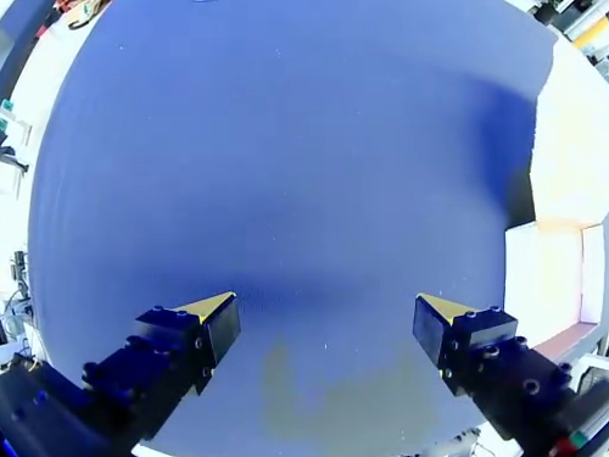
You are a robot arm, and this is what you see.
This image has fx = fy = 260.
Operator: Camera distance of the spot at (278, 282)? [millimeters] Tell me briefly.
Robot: In camera coordinates, the spot at (278, 282) has a depth of 183 mm.
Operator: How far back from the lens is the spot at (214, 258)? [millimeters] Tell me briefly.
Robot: The camera is separated from the spot at (214, 258) by 182 mm.
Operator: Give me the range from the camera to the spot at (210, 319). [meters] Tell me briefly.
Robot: In this image, the depth of the spot at (210, 319) is roughly 0.083 m.
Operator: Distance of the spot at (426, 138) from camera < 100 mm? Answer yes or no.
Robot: No.
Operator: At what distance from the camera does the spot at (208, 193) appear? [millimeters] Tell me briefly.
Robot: In this image, the depth of the spot at (208, 193) is roughly 186 mm.
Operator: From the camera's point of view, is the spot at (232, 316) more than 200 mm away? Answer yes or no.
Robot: No.
